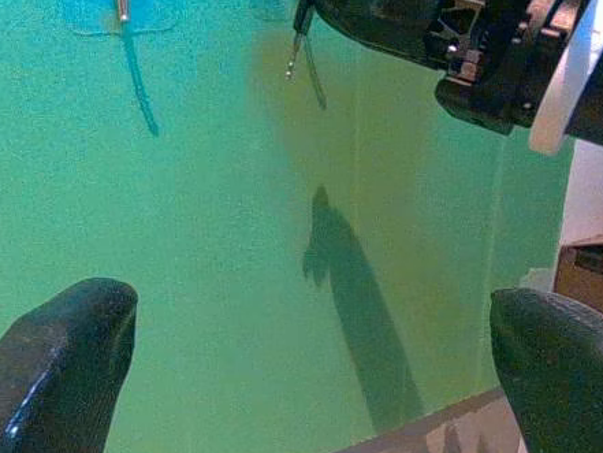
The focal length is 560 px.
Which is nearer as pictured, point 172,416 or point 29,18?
point 29,18

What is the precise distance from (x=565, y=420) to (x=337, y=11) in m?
0.21

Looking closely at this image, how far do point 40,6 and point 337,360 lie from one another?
0.904ft

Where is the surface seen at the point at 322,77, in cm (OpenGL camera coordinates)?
(1.1, 8.3, -31.8)

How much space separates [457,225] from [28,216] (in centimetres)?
28.1

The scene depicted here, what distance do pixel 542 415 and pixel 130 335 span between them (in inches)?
2.69

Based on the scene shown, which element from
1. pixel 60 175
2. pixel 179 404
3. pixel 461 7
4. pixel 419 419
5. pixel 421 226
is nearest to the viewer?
pixel 461 7

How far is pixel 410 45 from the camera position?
0.23 metres

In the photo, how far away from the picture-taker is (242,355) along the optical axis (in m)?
0.35

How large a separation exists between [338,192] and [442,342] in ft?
0.54

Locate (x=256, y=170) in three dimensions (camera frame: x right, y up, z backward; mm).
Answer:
(-26, 31, -315)

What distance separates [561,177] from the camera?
1.457ft

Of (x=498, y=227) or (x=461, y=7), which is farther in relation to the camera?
(x=498, y=227)

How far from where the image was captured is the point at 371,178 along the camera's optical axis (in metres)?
0.36

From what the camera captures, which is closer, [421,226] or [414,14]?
[414,14]

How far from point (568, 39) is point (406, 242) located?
20.3cm

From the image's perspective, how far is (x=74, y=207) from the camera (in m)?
0.27

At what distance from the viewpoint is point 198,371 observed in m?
0.33

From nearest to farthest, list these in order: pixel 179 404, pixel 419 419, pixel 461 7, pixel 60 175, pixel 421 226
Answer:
1. pixel 461 7
2. pixel 60 175
3. pixel 179 404
4. pixel 421 226
5. pixel 419 419

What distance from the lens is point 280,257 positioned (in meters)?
0.34

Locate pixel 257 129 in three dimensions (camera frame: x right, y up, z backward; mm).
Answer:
(-24, 53, -308)

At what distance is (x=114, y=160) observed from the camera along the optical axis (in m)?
0.28

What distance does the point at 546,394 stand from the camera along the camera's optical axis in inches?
3.32
